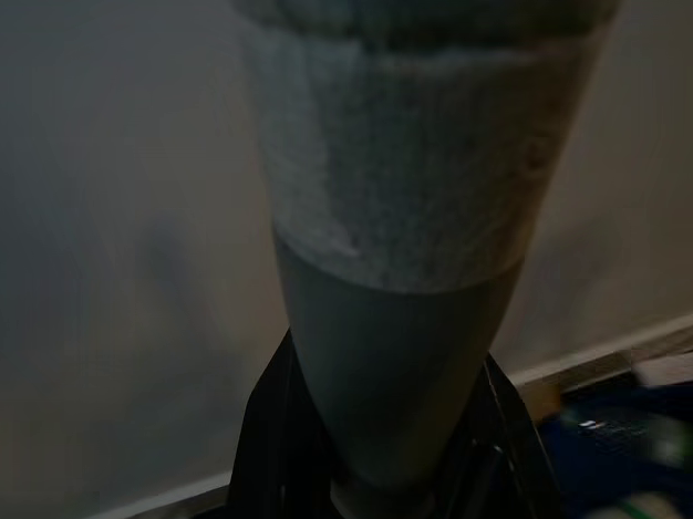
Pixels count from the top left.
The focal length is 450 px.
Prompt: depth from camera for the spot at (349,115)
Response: Approximately 8.0 cm.

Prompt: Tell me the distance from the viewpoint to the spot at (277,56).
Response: Approximately 8.9 cm.

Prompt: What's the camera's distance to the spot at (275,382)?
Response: Approximately 7.2 cm.

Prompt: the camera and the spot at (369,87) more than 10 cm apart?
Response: Nope.

